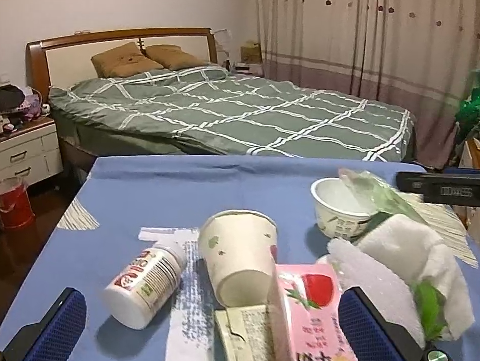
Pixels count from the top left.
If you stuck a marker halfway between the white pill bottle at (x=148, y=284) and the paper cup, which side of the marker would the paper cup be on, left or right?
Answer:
right
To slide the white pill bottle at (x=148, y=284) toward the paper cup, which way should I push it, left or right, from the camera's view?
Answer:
right
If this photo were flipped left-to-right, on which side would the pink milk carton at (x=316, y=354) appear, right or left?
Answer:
left
